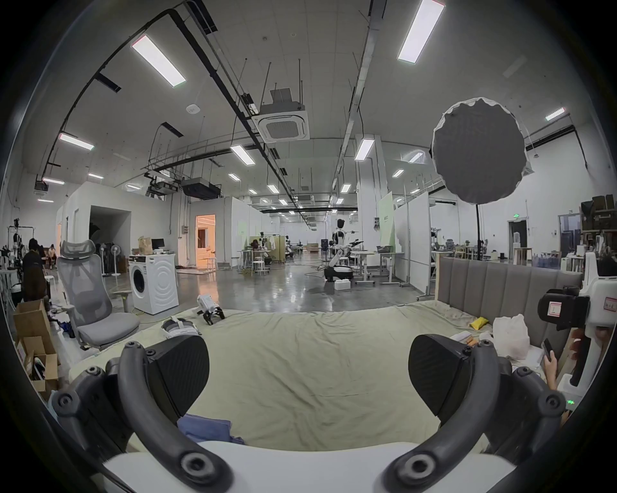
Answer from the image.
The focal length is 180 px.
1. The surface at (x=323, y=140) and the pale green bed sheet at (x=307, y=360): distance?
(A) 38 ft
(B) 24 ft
B
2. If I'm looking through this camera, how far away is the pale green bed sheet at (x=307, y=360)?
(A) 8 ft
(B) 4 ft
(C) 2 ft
C
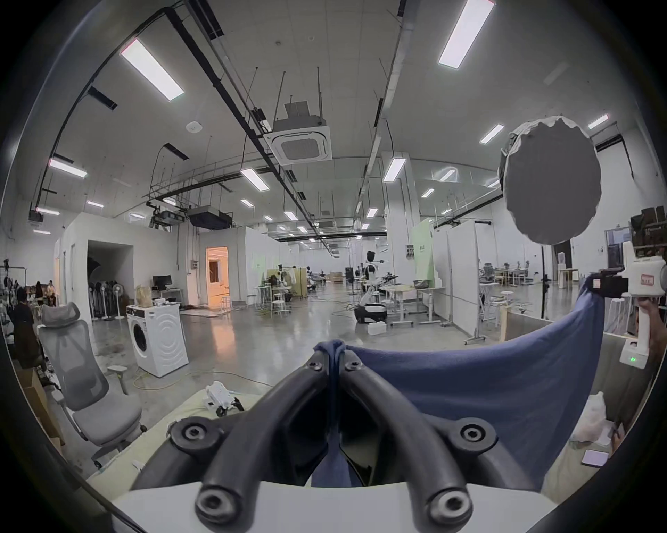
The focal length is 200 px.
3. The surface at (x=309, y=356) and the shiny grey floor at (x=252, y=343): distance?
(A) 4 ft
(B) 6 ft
A
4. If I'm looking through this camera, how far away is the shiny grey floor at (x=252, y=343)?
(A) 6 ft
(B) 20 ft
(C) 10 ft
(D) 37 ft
C
